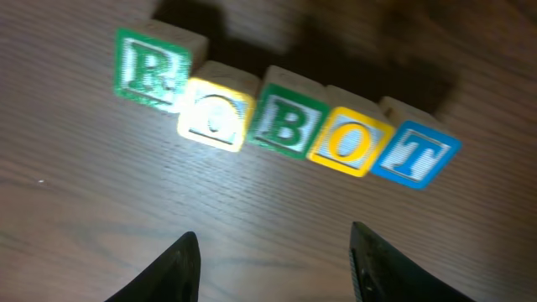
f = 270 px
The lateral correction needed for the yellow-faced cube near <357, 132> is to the right.
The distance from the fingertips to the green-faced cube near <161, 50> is 3 inches.
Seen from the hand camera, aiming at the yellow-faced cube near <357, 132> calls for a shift up.
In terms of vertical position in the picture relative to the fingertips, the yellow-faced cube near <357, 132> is further up.
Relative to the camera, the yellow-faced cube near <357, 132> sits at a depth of 5 inches.
